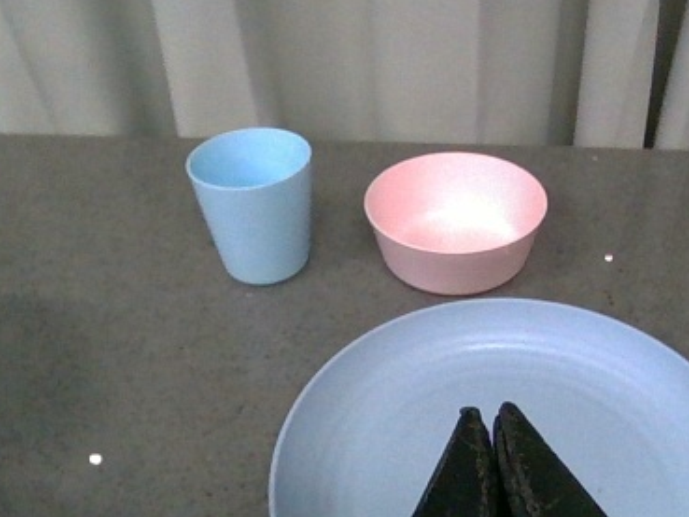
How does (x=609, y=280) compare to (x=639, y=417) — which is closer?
(x=639, y=417)

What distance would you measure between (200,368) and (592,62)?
38.8 centimetres

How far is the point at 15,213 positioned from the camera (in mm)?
608

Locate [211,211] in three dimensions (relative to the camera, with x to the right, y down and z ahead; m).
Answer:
(-0.081, -0.029, 0.472)

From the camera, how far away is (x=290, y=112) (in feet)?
2.244

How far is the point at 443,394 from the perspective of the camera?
40.0 centimetres

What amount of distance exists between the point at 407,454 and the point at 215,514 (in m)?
0.096

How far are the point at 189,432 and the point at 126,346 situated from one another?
0.290 feet

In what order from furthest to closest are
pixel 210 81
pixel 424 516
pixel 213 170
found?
1. pixel 210 81
2. pixel 213 170
3. pixel 424 516

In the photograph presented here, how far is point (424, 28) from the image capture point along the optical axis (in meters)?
0.585

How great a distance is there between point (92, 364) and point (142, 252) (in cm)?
11.6

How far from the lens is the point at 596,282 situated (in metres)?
0.481

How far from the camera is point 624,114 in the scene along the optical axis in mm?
600

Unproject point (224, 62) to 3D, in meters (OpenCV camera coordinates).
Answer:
(-0.098, -0.164, 0.636)

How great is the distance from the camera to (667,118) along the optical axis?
60.5 cm

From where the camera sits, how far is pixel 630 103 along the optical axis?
593 millimetres

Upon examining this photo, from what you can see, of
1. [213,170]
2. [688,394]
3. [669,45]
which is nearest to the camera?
[688,394]

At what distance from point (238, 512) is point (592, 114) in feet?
1.436

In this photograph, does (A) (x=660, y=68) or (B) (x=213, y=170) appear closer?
(B) (x=213, y=170)

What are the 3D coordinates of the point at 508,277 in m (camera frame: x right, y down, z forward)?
(0.108, 0.012, 0.478)

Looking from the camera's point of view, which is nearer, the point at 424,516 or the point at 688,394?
the point at 424,516

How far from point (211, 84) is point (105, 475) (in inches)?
14.54

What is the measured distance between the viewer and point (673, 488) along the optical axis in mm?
337
